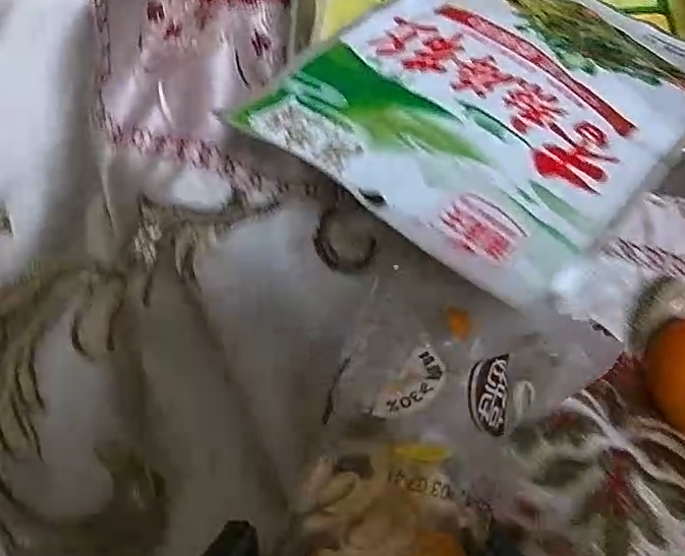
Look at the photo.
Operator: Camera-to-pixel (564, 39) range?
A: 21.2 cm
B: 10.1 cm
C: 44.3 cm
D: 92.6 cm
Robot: A
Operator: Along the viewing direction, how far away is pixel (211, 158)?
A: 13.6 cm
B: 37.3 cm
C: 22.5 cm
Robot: C
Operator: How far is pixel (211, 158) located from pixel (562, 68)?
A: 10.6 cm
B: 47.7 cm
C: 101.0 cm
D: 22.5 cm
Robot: A
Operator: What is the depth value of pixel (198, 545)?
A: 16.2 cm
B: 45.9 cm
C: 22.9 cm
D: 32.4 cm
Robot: A
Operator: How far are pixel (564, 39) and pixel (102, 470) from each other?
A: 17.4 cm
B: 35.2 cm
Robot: A
